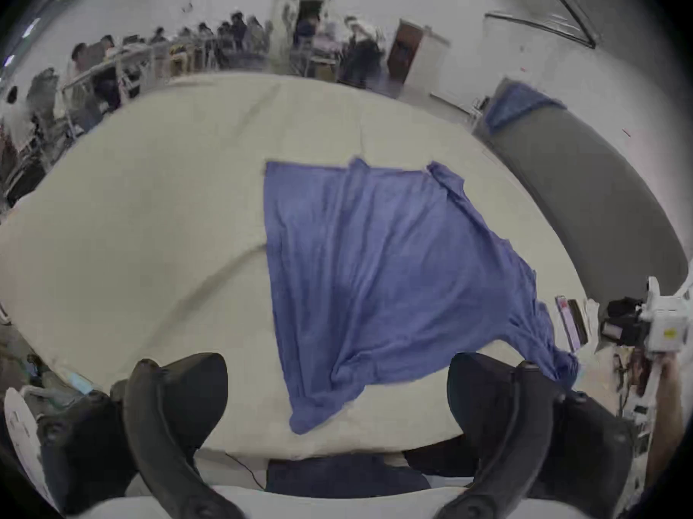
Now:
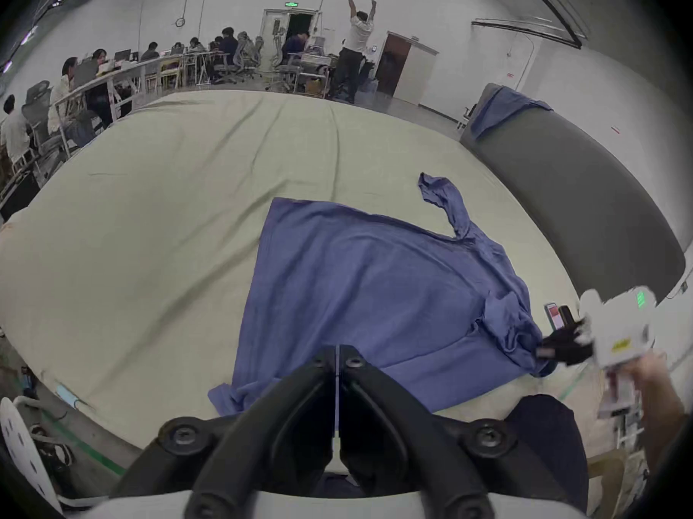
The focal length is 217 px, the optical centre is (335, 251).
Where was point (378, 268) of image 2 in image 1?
[408, 254]
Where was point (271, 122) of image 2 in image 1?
[291, 106]
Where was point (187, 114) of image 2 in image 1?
[203, 97]
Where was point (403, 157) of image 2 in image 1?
[423, 147]
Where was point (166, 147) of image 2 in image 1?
[184, 128]
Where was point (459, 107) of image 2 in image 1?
[470, 99]
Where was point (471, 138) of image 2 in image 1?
[486, 132]
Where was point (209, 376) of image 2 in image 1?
[247, 361]
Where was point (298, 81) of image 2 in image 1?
[309, 67]
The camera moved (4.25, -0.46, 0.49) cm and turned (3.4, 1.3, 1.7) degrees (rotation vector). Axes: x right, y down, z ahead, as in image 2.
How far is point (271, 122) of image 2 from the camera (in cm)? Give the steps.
In image 1: (291, 106)
Lens distortion: too large to triangulate
Estimated depth ~ 64.1 cm
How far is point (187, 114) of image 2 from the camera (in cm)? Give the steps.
In image 1: (203, 97)
Lens distortion: too large to triangulate
Estimated depth ~ 61.0 cm
